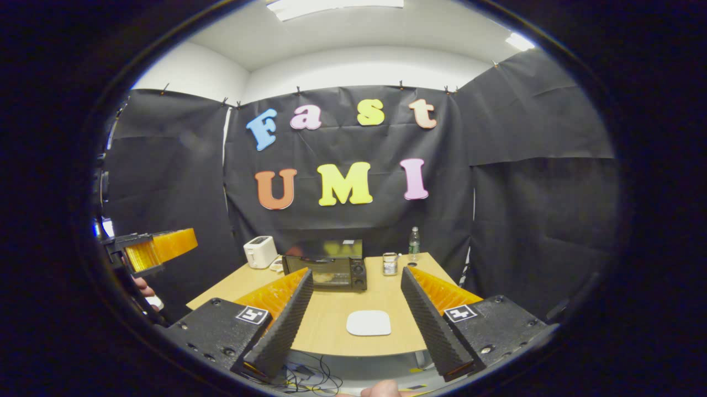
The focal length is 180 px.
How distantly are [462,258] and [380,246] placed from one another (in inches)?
28.11

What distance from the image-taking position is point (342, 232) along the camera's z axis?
47.22 inches

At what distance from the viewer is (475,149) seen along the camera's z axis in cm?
100.1

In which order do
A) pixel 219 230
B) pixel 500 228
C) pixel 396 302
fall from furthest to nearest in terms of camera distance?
pixel 219 230 > pixel 500 228 > pixel 396 302

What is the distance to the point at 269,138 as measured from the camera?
1.122 m

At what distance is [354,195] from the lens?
3.926ft

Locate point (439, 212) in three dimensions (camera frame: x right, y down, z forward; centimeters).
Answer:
(61.4, 8.0, 116.5)

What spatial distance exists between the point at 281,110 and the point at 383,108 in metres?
0.783

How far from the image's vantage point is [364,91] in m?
1.127

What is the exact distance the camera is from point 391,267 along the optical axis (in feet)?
2.740

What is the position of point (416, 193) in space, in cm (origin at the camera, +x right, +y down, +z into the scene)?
(43.2, -7.0, 116.1)

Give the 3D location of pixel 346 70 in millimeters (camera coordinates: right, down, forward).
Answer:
(-68, -1388, 1191)

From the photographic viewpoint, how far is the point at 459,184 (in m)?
1.127

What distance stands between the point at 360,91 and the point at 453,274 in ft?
6.079

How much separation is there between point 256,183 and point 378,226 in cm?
94.2

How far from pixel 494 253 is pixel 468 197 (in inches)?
20.42

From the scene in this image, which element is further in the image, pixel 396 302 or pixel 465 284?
pixel 465 284

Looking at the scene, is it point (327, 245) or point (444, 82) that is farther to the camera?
point (444, 82)

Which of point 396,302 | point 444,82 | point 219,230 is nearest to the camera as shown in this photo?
point 396,302

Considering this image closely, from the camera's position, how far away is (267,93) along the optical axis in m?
1.175

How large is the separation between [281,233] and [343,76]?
5.208 feet

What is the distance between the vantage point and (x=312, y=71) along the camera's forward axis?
1.210 m

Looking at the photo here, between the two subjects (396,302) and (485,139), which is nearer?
(396,302)
